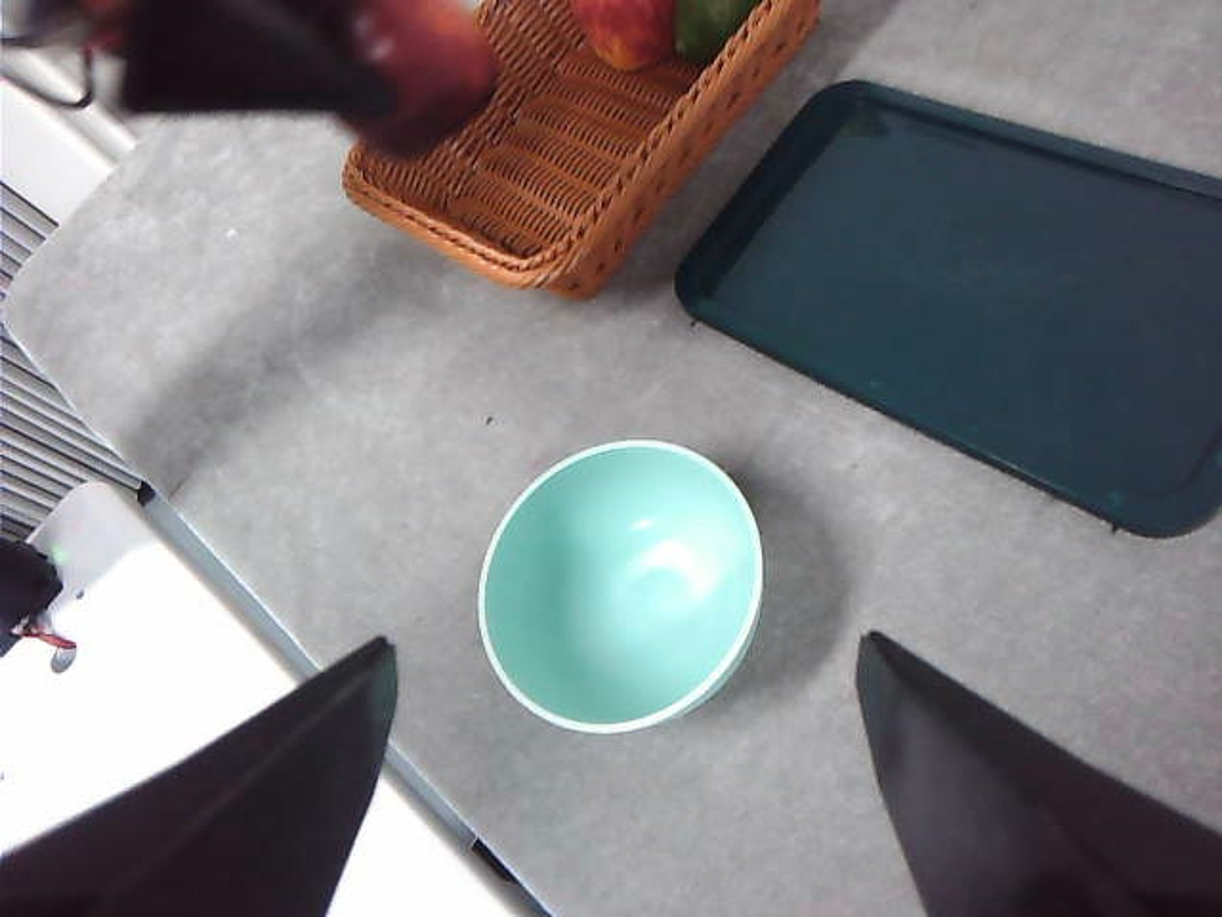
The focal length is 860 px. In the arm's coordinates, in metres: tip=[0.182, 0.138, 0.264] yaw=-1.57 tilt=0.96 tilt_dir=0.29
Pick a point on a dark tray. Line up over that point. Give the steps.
Dark tray: at (976, 289)
Where the gripper would land: (870, 854)
Error right in the image ≈ 0.080 m
Error up in the image ≈ 0.233 m
Image right, in the arm's axes = (cos(yaw), sin(yaw)) = (cos(-1.57), sin(-1.57)) = (0.001, -1.000)
Image up, in the arm's axes = (-sin(yaw), cos(yaw)) = (1.000, 0.001)
Move = error right × image right + error up × image up = 0.080 × (0.001, -1.000) + 0.233 × (1.000, 0.001) = (0.233, -0.080) m
New position = tip + move = (0.182, 0.138) + (0.233, -0.080) = (0.415, 0.058) m
Distance to move = √(0.233² + (-0.080)²) = 0.246 m
Lined up before moving (within 0.02 m)? 0.246 ≥ 0.02, so no
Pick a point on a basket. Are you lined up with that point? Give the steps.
Basket: at (556, 170)
Where the gripper would land: (870, 854)
Error right in the image ≈ -0.131 m
Error up in the image ≈ 0.374 m
Image right, in the arm's axes = (cos(yaw), sin(yaw)) = (cos(-1.57), sin(-1.57)) = (0.001, -1.000)
Image up, in the arm's axes = (-sin(yaw), cos(yaw)) = (1.000, 0.001)
Move = error right × image right + error up × image up = -0.131 × (0.001, -1.000) + 0.374 × (1.000, 0.001) = (0.374, 0.131) m
New position = tip + move = (0.182, 0.138) + (0.374, 0.131) = (0.556, 0.269) m
Distance to move = √(0.374² + 0.131²) = 0.396 m
Lined up (within 0.02 m)? 0.396 ≥ 0.02, so no
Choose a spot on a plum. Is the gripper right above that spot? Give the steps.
Plum: at (422, 58)
Where the gripper would land: (870, 854)
Error right in the image ≈ -0.094 m
Error up in the image ≈ 0.233 m
Image right, in the arm's axes = (cos(yaw), sin(yaw)) = (cos(-1.57), sin(-1.57)) = (0.001, -1.000)
Image up, in the arm's axes = (-sin(yaw), cos(yaw)) = (1.000, 0.001)
Move = error right × image right + error up × image up = -0.094 × (0.001, -1.000) + 0.233 × (1.000, 0.001) = (0.233, 0.094) m
New position = tip + move = (0.182, 0.138) + (0.233, 0.094) = (0.415, 0.232) m
Distance to move = √(0.233² + 0.094²) = 0.251 m
Lined up (within 0.02 m)? 0.251 ≥ 0.02, so no
